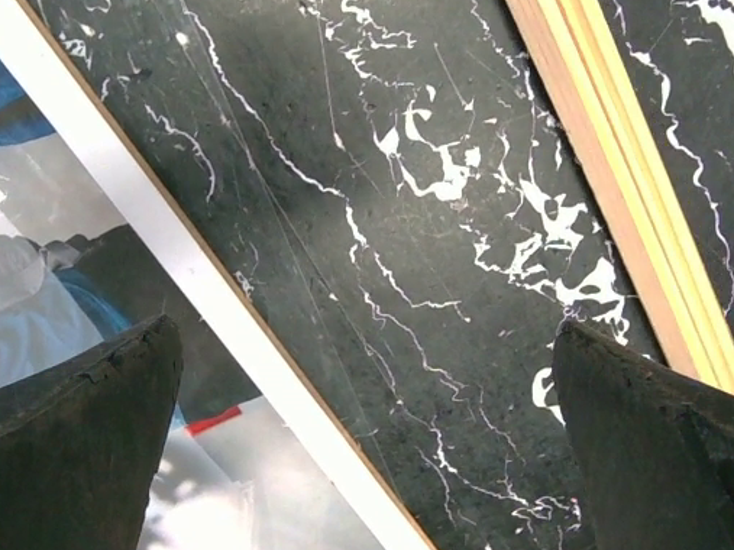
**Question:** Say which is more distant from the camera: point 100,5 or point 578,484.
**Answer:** point 578,484

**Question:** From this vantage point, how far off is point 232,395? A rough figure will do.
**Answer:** 0.26 m

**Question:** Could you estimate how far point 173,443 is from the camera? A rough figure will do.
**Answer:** 0.27 m

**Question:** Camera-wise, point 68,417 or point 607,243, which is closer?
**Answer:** point 68,417

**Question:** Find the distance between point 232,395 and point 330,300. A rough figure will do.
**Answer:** 0.06 m

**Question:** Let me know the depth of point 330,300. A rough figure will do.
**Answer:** 0.26 m

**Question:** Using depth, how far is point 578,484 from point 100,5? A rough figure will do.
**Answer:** 0.29 m

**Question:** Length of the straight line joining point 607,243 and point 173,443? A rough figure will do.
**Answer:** 0.20 m

